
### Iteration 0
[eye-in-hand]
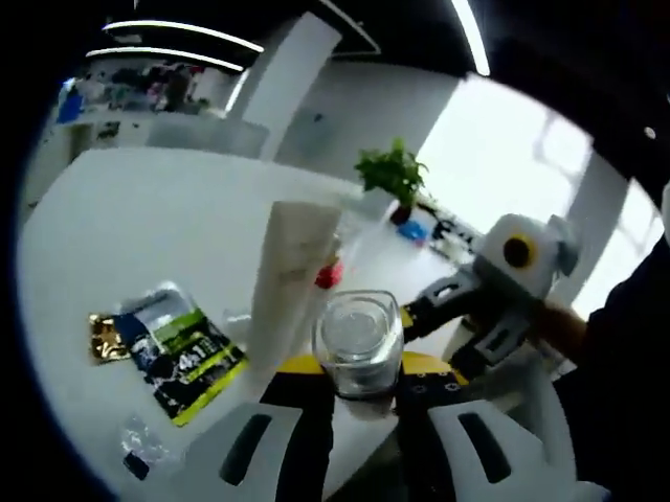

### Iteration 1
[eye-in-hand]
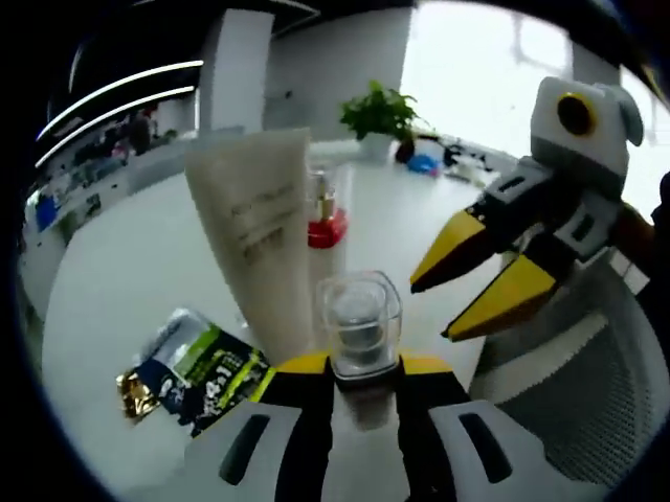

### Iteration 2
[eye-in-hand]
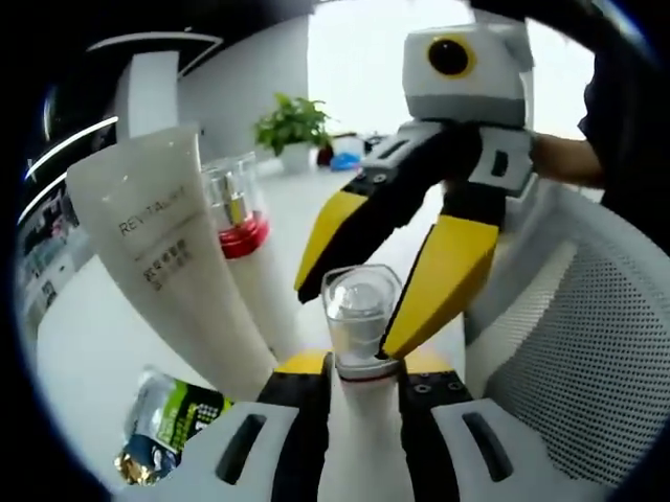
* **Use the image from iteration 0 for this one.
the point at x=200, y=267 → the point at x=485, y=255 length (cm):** 36
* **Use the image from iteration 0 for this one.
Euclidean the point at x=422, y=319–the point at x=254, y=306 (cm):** 12
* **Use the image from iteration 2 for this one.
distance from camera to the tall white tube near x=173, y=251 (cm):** 6
